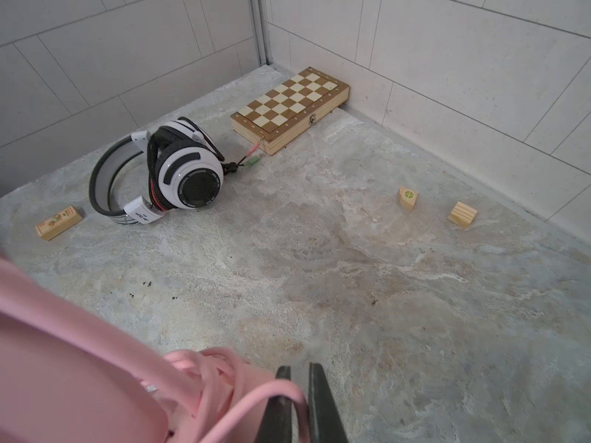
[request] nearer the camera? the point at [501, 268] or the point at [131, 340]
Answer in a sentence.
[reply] That would be the point at [131, 340].
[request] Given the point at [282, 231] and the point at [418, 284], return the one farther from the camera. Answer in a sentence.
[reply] I'd go with the point at [282, 231].
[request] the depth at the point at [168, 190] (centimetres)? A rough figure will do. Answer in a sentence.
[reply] The depth is 37 cm.
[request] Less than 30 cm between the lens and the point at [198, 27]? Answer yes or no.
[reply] no
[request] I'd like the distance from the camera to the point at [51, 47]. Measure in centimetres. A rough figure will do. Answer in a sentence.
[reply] It's 48 cm away.
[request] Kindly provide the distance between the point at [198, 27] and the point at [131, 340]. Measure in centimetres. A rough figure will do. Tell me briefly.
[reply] Estimated: 73 cm.
